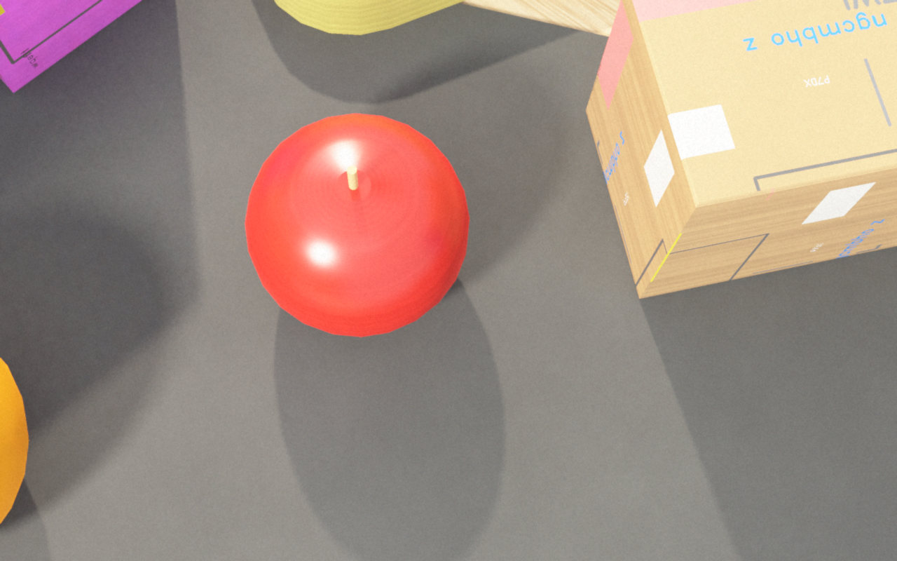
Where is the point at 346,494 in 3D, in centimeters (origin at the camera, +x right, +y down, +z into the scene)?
(-3.0, 6.3, 34.2)

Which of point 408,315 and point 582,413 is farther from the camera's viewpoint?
point 582,413

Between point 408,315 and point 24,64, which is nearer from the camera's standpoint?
point 408,315

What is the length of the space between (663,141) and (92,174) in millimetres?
183

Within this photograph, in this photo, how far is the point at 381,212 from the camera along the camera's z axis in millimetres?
308

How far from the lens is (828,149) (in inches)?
11.68

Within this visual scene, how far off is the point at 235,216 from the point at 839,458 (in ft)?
0.66

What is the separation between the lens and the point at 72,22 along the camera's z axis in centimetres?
37.3

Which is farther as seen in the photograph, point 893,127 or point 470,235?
point 470,235

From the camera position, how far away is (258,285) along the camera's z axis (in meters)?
0.36

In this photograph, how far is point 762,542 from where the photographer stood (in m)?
0.34

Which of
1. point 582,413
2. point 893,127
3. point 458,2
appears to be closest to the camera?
point 893,127

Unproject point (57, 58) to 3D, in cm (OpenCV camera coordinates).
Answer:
(-12.9, -7.3, 38.2)

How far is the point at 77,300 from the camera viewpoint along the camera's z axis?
0.36 meters

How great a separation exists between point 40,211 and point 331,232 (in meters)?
0.12

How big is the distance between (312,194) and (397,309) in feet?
0.13

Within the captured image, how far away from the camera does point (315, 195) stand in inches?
12.16

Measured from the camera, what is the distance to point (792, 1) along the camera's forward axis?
1.018 feet

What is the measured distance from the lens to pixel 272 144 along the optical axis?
1.236 feet

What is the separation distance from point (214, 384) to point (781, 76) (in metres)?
0.18

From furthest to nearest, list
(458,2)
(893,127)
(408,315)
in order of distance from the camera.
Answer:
(458,2)
(408,315)
(893,127)

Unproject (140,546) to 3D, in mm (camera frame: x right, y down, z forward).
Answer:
(-89, 77, 335)

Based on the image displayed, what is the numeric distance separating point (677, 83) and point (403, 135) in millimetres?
76
